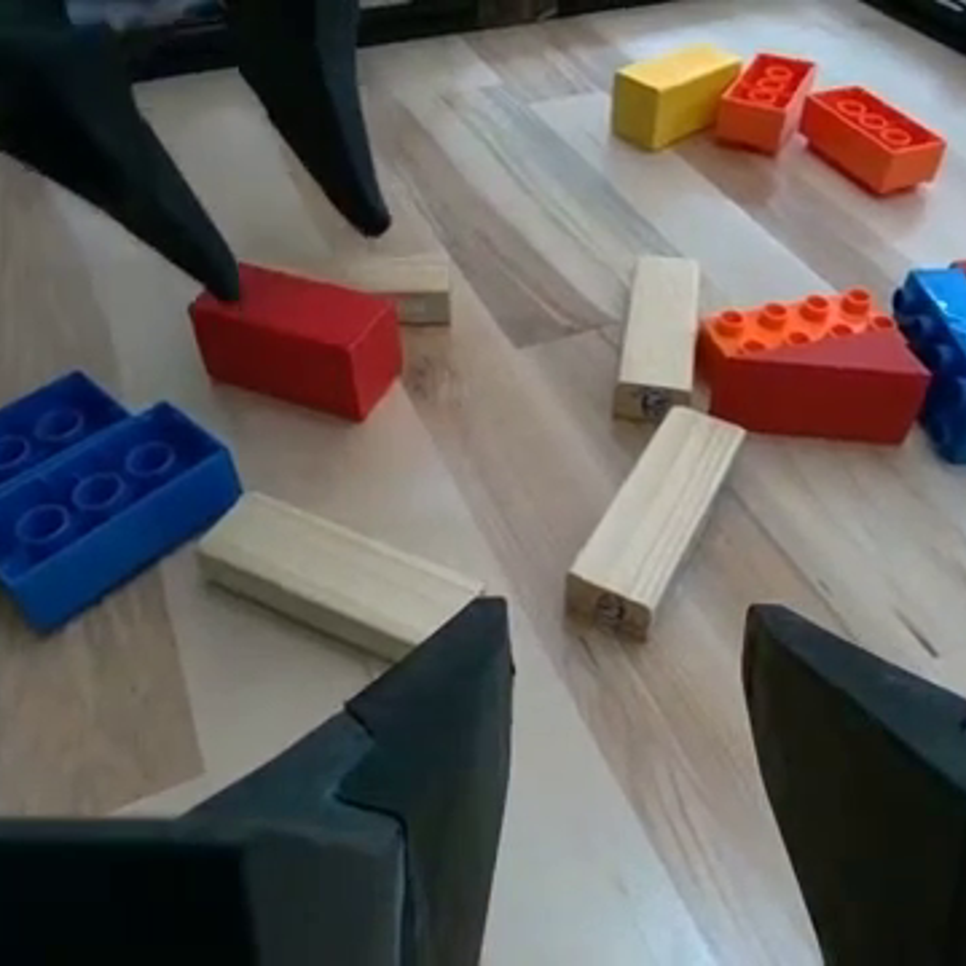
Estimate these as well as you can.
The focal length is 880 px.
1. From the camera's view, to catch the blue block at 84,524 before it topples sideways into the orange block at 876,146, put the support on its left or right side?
right
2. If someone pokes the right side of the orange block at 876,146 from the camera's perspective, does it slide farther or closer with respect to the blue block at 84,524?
closer
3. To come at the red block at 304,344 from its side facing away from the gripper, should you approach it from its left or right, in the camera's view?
left
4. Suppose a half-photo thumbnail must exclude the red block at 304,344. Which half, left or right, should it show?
right
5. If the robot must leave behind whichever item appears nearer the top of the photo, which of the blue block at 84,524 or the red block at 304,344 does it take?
the blue block
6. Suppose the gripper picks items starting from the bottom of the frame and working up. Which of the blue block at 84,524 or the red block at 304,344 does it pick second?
the red block
